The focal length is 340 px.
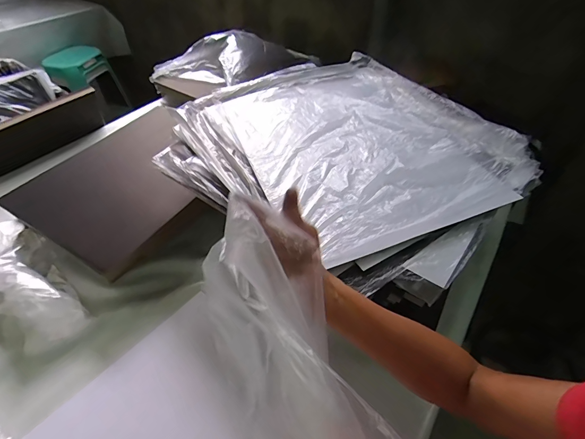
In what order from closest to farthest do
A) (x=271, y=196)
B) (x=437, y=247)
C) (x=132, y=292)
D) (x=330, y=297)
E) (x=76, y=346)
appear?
(x=330, y=297) < (x=437, y=247) < (x=271, y=196) < (x=76, y=346) < (x=132, y=292)

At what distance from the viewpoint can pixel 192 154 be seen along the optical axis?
0.69 meters

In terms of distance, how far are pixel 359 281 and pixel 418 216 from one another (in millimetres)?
148

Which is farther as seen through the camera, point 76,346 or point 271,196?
point 76,346

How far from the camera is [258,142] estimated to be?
0.68m

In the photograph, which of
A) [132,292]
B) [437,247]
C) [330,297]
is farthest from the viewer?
[132,292]

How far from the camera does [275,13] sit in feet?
5.58

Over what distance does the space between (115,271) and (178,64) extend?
2.969ft

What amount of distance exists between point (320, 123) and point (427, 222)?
321 mm

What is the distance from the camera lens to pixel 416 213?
1.755ft

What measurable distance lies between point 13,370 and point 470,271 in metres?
1.04

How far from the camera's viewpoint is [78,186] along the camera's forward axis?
0.87 meters

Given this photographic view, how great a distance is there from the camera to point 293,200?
12.62 inches

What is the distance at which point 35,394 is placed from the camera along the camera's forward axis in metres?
0.60

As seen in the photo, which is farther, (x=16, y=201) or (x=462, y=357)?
(x=16, y=201)

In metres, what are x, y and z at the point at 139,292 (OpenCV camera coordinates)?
(-0.333, 0.159, 0.745)

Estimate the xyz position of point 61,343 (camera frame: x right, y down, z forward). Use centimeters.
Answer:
(-44.2, 23.6, 65.3)

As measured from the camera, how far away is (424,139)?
0.68 metres

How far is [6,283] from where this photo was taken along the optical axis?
660mm

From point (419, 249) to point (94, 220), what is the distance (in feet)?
2.56

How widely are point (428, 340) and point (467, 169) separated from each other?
0.36 metres

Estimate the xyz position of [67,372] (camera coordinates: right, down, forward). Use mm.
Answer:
(-413, 279, 625)
